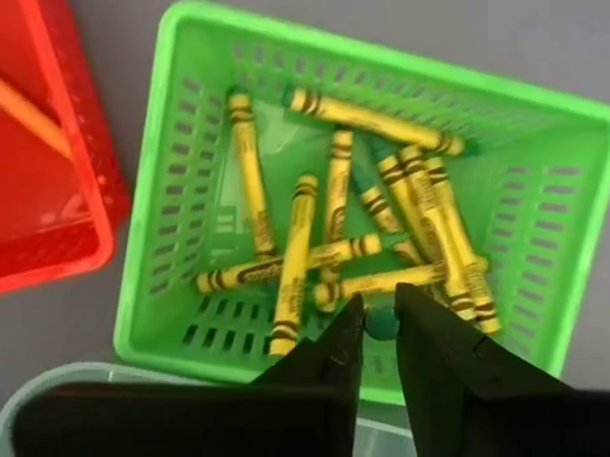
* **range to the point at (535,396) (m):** 0.044
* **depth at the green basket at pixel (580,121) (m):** 0.133
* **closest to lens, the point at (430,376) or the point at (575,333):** point at (430,376)
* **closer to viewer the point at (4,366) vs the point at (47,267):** point at (47,267)
